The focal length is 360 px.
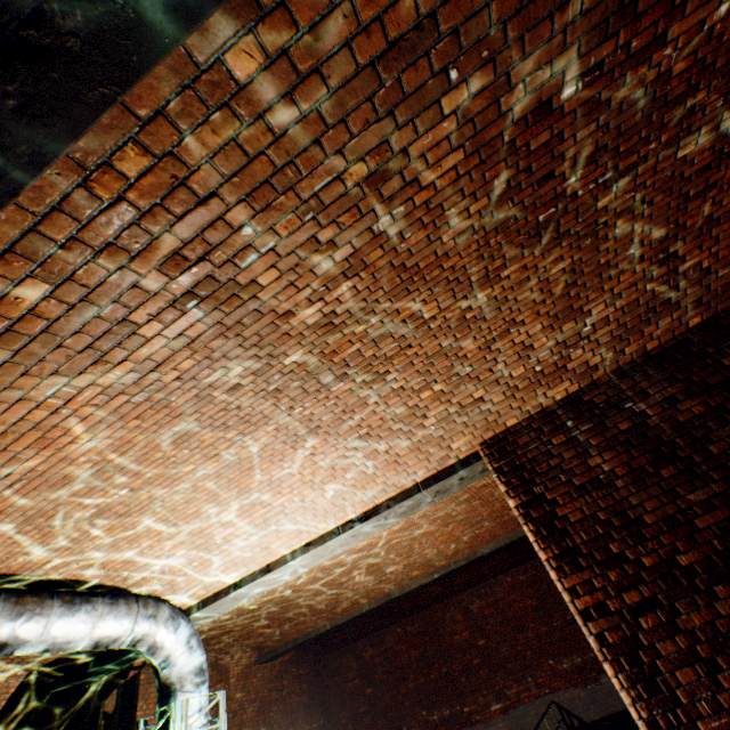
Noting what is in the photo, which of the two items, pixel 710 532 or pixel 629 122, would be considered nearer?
pixel 629 122

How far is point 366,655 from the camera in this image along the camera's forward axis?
12859mm

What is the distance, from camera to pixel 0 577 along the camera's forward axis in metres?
4.06

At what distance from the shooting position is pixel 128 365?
8.11 feet

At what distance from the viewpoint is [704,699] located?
8.93ft

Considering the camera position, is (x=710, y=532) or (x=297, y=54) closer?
(x=297, y=54)

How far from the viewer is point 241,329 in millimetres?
2604

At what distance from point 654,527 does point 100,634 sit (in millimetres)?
6107

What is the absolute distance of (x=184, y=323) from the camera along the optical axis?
93.4 inches

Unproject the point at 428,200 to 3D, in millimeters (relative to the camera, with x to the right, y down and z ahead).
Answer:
(405, -1054, 2334)

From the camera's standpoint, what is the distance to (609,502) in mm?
3584

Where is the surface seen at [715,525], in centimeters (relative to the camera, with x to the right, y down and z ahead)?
(303, 138, 315)

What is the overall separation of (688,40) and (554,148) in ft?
2.78

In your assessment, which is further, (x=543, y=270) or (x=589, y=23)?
(x=543, y=270)

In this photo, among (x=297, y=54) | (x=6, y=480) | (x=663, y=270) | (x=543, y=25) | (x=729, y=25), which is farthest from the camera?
(x=663, y=270)

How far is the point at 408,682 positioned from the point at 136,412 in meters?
13.8

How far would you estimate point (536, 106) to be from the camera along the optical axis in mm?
2107

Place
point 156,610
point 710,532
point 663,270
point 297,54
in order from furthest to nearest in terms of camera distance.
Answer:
1. point 156,610
2. point 663,270
3. point 710,532
4. point 297,54

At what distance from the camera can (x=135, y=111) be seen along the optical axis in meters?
1.42

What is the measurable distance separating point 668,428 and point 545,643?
1065 centimetres

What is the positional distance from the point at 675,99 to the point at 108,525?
615 centimetres

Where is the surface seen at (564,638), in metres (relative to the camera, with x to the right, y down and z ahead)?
(5.80, 7.96, 10.63)

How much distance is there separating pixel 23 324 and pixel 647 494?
4977 millimetres
